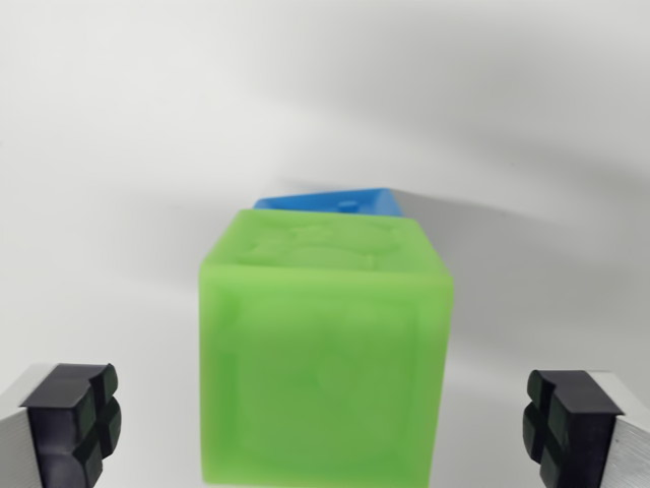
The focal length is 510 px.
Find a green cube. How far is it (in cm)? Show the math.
Pixel: (326, 307)
Edges: (200, 346), (445, 352)
Size in the image = sqrt((445 - 200)^2 + (352 - 346)^2) = 245 px
True size ≈ 5.2 cm
Depth = focal length * true size / size in the image = 510 * 5.2 / 245 = 10.8 cm
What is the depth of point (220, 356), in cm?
10.8
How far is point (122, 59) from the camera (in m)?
0.193
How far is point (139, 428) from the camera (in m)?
0.239
